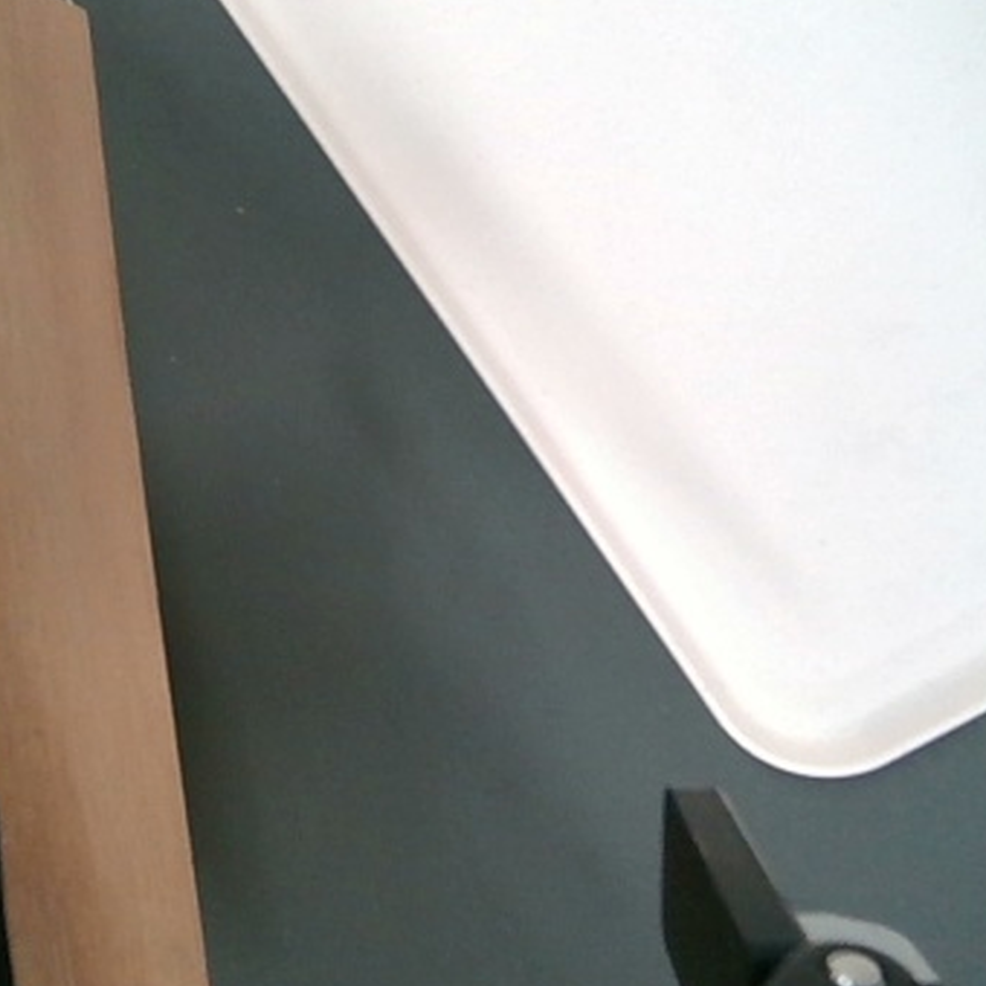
Is the tray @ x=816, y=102 at a distance of less than 0.21 m from the tips of the gripper fingers?
no
